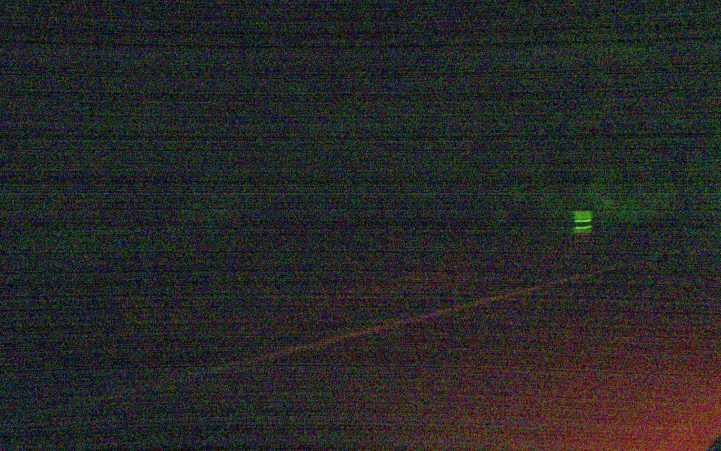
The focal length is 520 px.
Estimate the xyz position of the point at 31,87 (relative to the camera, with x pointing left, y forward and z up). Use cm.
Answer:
(436, 641, 176)

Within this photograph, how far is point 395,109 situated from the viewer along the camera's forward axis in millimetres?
15184

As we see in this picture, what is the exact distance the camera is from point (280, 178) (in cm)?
940

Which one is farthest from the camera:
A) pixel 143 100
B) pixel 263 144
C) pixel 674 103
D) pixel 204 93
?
pixel 674 103

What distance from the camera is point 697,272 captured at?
10.6 m

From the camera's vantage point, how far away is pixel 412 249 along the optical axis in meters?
9.60

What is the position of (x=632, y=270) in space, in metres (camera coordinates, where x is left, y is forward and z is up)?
(-5.13, 10.65, -0.80)

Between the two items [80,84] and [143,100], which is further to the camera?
[143,100]

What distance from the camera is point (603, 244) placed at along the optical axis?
43.4 feet

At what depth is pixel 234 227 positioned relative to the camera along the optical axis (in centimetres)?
985

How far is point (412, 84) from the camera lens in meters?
16.3

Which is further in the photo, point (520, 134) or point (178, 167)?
point (520, 134)

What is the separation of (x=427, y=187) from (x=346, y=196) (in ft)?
10.1

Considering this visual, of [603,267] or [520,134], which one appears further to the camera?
[520,134]

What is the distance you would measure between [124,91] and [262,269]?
322cm

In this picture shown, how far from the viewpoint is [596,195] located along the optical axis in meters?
20.7

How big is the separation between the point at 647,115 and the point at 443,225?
16617 mm

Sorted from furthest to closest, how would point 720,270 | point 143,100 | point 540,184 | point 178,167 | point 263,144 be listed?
point 540,184
point 720,270
point 263,144
point 178,167
point 143,100

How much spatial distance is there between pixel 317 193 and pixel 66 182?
16.7ft

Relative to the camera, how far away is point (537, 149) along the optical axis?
18.2m

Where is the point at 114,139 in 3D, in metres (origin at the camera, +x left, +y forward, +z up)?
(3.76, 7.57, 1.25)

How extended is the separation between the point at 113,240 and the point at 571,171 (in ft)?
56.6

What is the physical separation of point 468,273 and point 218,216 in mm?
4213
